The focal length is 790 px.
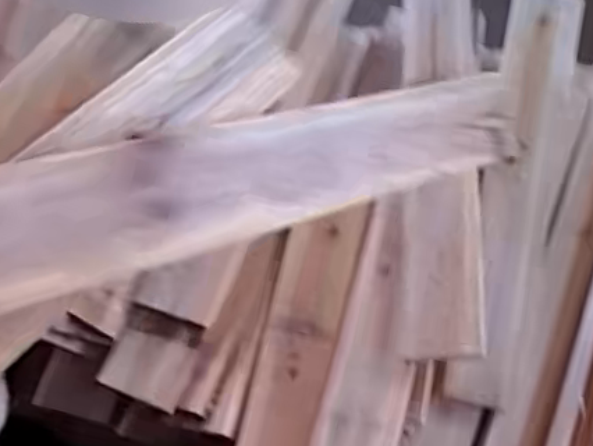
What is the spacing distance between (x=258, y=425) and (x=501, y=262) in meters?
0.362

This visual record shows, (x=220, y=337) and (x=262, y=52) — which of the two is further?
(x=220, y=337)

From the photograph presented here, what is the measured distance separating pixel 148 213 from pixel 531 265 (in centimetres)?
58.3

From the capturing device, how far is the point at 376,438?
793mm

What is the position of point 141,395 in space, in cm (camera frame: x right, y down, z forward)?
(-15.4, 17.1, 82.4)

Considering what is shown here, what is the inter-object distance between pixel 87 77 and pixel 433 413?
48.5 cm

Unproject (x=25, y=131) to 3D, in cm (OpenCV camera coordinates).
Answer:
(-18.2, -6.2, 54.8)

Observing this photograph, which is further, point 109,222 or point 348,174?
point 348,174

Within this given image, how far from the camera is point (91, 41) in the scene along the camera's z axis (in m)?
0.586

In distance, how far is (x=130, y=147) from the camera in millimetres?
514

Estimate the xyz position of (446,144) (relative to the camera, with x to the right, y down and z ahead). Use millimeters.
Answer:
(132, -69, 689)

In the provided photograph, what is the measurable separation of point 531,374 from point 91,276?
60.3 centimetres

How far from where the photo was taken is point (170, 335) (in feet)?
2.735

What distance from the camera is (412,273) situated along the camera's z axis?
842 mm

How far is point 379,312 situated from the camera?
83.9 centimetres

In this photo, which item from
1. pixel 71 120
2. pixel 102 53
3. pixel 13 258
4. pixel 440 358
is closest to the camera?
pixel 13 258

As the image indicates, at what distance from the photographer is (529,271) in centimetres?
95.4

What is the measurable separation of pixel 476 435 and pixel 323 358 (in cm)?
17.8

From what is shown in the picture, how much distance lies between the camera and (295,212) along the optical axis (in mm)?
579

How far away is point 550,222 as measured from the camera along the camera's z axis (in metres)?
0.950

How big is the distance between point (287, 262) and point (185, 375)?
0.158m

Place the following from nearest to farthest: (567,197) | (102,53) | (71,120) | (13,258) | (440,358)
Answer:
(13,258)
(71,120)
(102,53)
(440,358)
(567,197)
